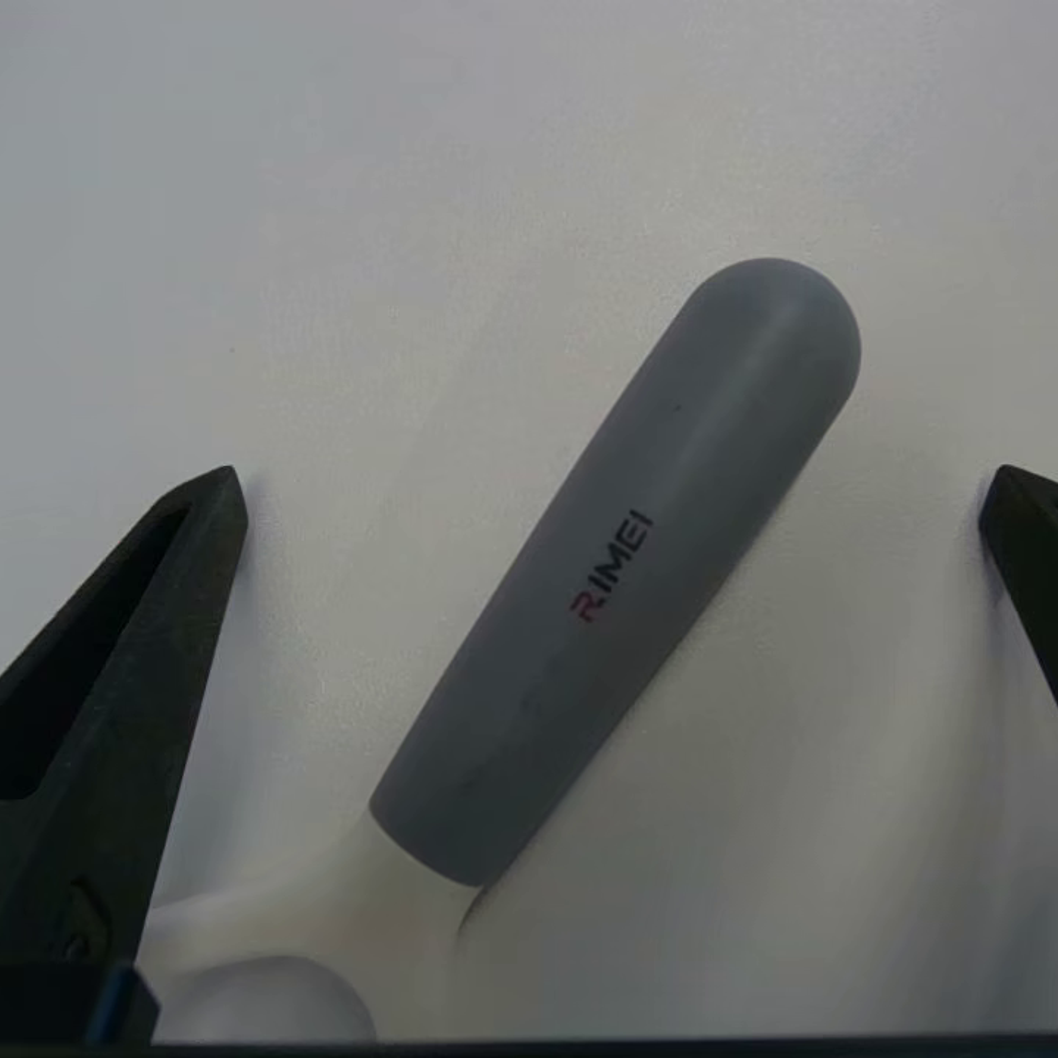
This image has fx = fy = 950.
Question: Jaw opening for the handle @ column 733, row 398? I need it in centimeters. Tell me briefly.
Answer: From the image, the width of the handle @ column 733, row 398 is estimated at 2.3 cm.

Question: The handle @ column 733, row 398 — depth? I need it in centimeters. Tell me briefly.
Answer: The handle @ column 733, row 398 appears at a camera distance of 11.4 cm.

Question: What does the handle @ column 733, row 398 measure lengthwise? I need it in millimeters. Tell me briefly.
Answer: The true length of the handle @ column 733, row 398, not its pixel size, is 88 mm.

